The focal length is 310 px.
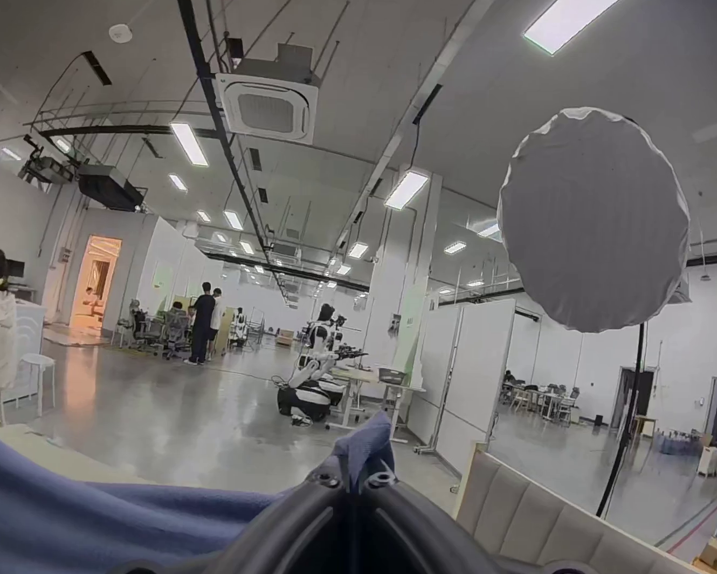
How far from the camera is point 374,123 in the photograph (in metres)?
5.48

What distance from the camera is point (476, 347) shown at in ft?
9.73

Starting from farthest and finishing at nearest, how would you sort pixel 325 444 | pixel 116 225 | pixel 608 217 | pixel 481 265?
pixel 481 265, pixel 116 225, pixel 325 444, pixel 608 217

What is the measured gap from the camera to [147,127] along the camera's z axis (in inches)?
149.37

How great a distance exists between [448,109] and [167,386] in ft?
20.43

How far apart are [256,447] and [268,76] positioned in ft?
11.65

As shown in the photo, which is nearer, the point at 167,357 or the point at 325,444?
the point at 325,444

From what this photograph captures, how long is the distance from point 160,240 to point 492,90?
24.879ft

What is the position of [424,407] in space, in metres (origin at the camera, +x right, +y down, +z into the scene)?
(0.879, 1.554, 3.751)

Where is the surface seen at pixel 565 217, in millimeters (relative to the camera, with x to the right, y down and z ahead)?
(766, -287, 971)

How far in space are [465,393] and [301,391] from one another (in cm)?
212.9

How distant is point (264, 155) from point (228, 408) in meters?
6.12

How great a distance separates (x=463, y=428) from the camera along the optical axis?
2734 mm

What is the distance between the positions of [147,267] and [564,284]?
25.460ft

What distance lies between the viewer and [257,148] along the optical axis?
6.89 metres

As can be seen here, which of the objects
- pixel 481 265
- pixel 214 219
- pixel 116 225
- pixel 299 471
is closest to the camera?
pixel 299 471

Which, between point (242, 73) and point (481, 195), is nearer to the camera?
point (242, 73)

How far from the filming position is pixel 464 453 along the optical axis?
2.58m

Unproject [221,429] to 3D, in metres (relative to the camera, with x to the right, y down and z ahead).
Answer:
(-1.446, 1.448, 2.766)

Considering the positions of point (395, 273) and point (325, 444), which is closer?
point (325, 444)

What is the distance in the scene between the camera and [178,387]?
3.85 m

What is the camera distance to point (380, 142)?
6044 mm

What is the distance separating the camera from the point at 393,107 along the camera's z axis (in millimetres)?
4913
